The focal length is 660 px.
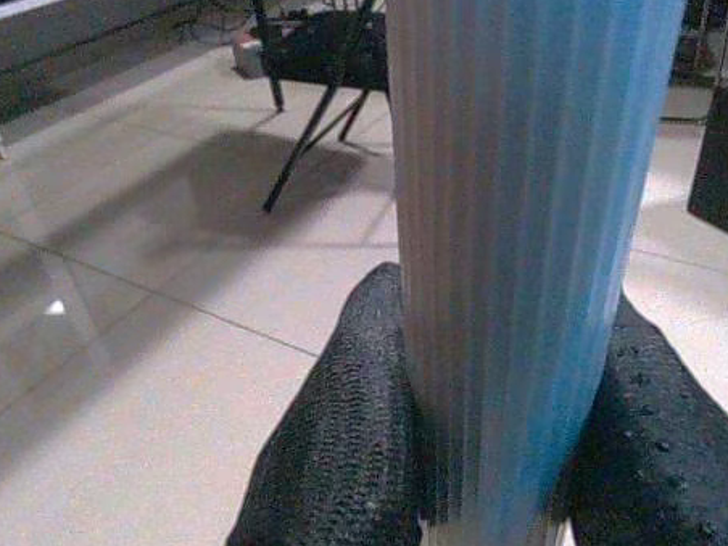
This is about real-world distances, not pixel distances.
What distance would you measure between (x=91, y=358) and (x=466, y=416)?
126.2cm

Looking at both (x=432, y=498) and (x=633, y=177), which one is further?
(x=432, y=498)

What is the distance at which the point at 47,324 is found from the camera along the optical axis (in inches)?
51.27

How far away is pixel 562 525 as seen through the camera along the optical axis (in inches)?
3.42

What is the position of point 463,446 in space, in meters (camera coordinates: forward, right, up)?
(0.069, 0.010, -0.018)

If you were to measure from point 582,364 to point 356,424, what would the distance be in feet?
0.073

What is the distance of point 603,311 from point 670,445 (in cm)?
1.5

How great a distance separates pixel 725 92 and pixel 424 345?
1390 mm

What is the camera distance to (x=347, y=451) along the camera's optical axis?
61 mm

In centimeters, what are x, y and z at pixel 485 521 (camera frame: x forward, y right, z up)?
(7.8, 1.4, -2.9)

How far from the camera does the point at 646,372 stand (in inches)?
2.70

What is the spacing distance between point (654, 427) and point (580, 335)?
0.044 ft

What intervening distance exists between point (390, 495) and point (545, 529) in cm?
3.3

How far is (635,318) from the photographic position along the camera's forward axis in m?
0.078

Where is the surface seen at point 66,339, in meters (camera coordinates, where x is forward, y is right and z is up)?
(1.264, -0.541, -0.120)

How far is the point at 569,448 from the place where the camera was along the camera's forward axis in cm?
6.9

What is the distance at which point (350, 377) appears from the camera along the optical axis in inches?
2.75

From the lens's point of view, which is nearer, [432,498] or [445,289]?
[445,289]

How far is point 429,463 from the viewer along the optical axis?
75mm

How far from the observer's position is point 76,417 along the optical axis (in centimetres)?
111.9
